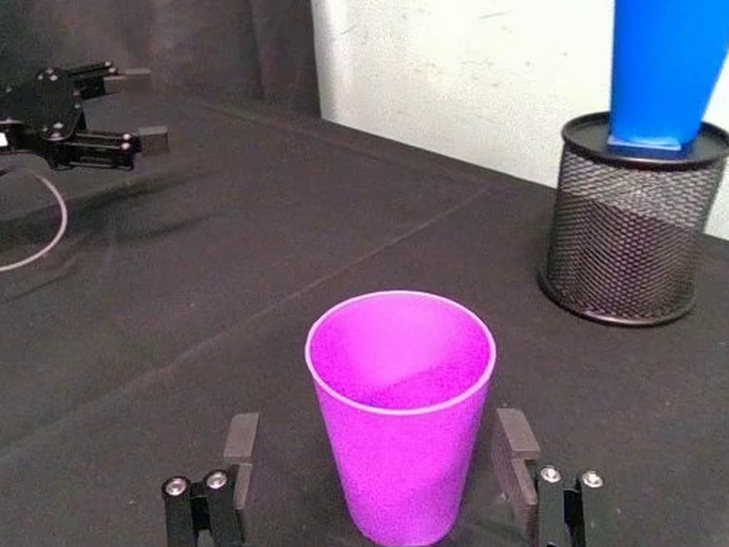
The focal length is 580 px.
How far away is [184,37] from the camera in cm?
84.4

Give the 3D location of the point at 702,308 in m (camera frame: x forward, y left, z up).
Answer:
(0.339, -0.193, -0.020)

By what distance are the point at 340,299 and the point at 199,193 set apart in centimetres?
22.2

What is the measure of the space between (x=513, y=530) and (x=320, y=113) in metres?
0.92

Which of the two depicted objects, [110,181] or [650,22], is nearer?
[650,22]

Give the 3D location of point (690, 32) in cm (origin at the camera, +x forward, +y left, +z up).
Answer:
(26.8, -15.2, 11.3)

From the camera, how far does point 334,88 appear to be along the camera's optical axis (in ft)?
3.56

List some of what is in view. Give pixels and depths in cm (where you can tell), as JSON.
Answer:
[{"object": "purple cup", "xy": [400, 406]}, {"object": "blue cup", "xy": [678, 47], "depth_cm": 27.4}, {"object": "mesh pen holder", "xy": [626, 237]}, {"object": "black tablecloth", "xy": [161, 334], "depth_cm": 33.8}]

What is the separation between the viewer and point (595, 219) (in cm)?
30.9

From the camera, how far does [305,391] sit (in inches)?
11.53

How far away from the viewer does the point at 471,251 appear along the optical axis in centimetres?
40.6

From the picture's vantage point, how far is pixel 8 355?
0.33 m

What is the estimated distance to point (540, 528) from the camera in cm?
13.3

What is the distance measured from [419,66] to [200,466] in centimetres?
78.4

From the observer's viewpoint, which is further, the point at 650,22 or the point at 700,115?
the point at 700,115

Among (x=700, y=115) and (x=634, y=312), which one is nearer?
(x=700, y=115)

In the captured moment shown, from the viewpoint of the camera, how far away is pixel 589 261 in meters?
0.32

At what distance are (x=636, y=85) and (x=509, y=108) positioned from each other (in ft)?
1.74
